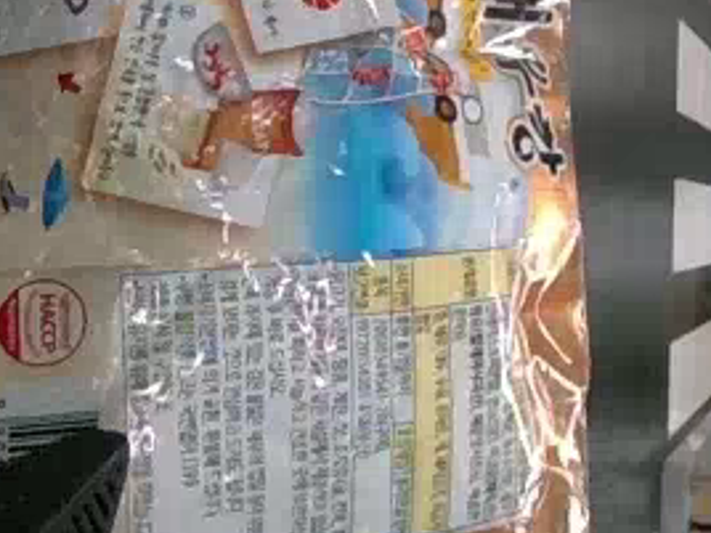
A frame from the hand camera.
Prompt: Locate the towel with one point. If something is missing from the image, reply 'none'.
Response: none

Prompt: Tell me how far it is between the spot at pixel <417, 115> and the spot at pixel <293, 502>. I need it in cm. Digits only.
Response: 7.9

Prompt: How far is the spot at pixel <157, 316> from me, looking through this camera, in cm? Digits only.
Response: 19.4

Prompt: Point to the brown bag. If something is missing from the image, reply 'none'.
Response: <253, 163>

